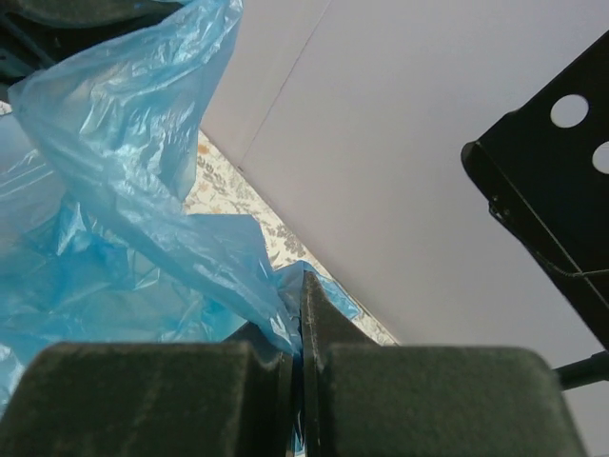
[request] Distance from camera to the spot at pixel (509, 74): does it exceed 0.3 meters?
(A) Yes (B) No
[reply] (A)
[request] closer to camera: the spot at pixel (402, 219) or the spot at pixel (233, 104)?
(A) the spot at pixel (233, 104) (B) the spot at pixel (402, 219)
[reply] (B)
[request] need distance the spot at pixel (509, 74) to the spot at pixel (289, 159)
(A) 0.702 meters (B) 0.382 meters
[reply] (B)
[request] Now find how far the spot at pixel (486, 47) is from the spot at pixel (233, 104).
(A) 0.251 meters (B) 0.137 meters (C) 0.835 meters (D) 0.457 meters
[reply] (D)
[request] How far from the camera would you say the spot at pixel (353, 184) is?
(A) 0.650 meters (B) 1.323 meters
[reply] (A)
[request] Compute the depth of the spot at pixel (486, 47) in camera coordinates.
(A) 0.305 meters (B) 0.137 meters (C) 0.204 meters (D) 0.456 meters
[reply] (D)
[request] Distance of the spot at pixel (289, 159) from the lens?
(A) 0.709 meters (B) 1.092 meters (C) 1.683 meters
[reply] (A)
